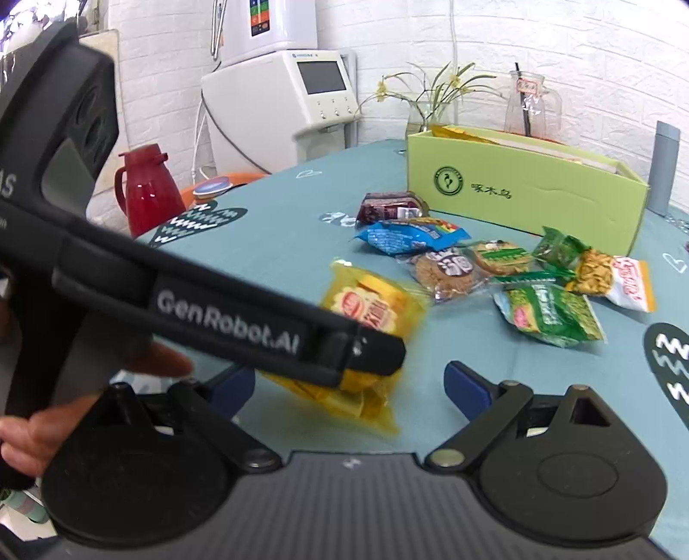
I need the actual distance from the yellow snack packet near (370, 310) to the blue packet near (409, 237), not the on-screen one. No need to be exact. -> 12 centimeters
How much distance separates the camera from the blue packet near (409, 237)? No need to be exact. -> 26 centimeters
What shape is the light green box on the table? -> Rectangular
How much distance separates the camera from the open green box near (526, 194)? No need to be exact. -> 29 centimeters
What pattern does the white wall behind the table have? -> A brick pattern
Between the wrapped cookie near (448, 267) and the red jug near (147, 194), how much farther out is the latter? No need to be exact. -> 28 centimeters
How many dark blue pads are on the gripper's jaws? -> Two
